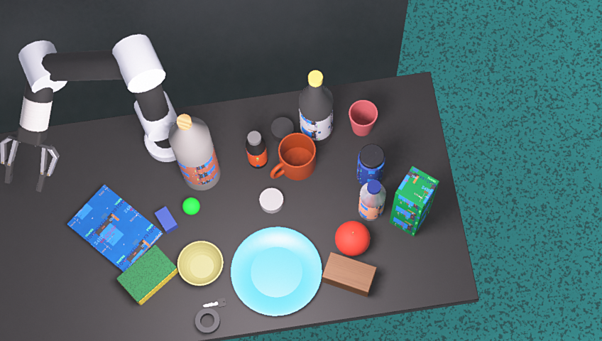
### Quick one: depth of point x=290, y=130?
It's roughly 2.28 metres from the lens.

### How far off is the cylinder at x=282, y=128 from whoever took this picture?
It's 2.28 metres away.

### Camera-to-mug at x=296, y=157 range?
I'd estimate 2.28 metres.

